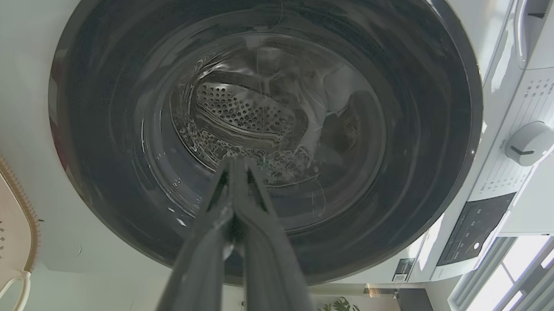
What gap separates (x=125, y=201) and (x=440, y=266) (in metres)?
0.536

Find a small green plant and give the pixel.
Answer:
(338,310)

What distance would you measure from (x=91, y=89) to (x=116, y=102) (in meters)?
0.031

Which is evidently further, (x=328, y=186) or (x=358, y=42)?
(x=328, y=186)

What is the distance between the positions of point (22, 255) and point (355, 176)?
47.3 centimetres

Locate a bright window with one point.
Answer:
(514,293)

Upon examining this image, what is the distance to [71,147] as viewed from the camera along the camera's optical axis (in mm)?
340

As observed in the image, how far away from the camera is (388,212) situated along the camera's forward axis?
0.417m

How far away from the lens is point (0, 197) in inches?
14.13

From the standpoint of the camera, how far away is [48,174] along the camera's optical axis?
1.334ft

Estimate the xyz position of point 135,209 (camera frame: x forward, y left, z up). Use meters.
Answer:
(0.415, 0.201, -0.077)

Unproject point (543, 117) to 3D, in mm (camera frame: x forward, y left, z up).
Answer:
(411, -322, 46)

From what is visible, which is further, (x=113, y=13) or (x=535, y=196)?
(x=535, y=196)

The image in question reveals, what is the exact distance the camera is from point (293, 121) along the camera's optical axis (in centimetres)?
41.1

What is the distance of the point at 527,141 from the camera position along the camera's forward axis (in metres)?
0.415

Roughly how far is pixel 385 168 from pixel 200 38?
0.263 metres

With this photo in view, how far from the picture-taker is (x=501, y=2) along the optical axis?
1.030 feet

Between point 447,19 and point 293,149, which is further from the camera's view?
point 293,149

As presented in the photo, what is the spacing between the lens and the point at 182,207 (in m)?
0.446
